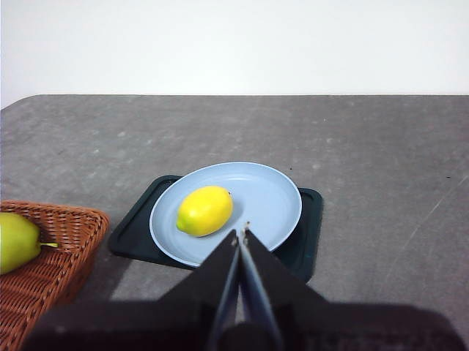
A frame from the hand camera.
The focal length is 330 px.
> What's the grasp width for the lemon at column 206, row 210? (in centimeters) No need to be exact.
~7 centimeters.
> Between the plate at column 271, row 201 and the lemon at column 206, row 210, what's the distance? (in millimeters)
~104 millimeters.
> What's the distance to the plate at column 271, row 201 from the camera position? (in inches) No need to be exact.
~18 inches.
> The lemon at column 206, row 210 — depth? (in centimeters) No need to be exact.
~40 centimeters.
